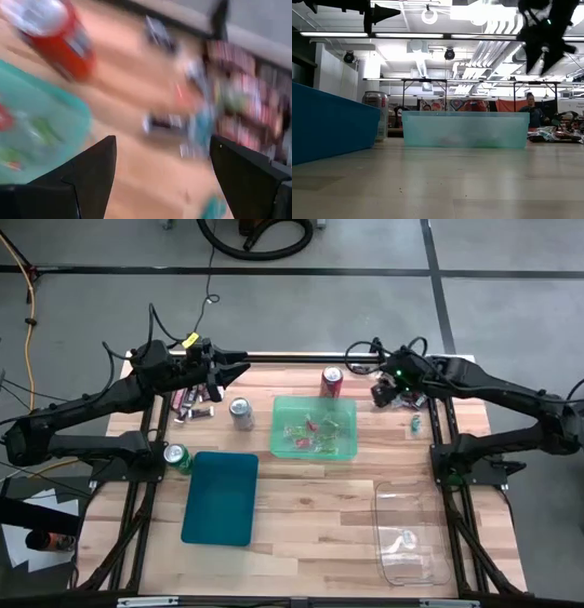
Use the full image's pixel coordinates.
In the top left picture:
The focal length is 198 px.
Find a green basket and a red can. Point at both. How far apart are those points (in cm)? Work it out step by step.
Green basket: pixel (22, 130), depth: about 28.6 cm
Red can: pixel (53, 36), depth: about 19.3 cm
Gap across the image: about 13.6 cm
Depth gap = 28.6 - 19.3 = 9.3 cm
Distance = sqrt(gap across the image^2 + depth gap^2) = sqrt(13.6^2 + 9.3^2) = 16.5 cm
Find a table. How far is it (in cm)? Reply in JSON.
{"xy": [132, 80], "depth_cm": 30.8}
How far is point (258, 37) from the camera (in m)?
0.319
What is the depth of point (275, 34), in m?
0.322
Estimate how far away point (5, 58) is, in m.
0.309
